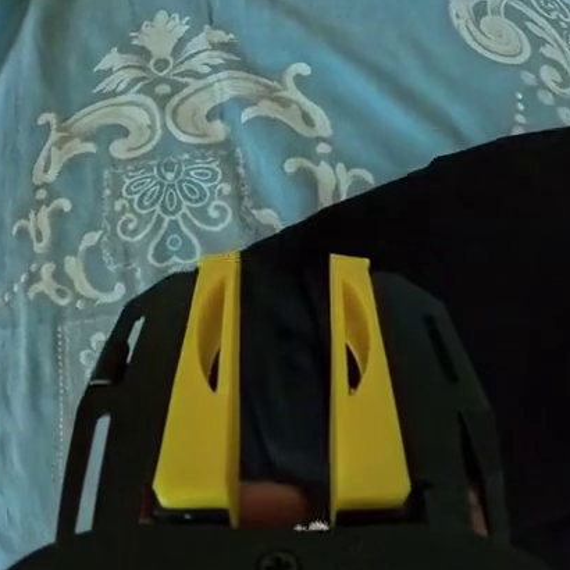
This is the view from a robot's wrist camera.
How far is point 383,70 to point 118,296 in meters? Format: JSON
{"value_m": 0.279}

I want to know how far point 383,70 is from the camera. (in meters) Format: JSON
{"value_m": 0.293}

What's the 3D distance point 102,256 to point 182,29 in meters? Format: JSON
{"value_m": 0.231}

